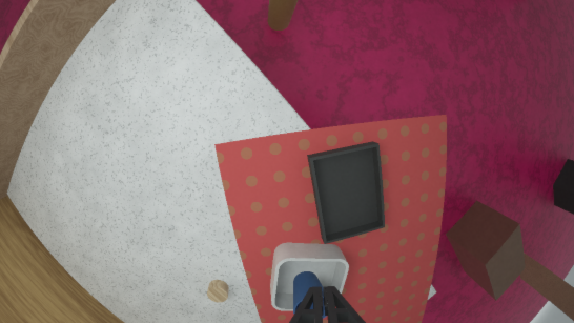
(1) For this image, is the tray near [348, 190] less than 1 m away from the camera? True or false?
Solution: True.
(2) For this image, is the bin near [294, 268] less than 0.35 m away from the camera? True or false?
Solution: False.
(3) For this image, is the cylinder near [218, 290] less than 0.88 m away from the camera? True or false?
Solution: True.
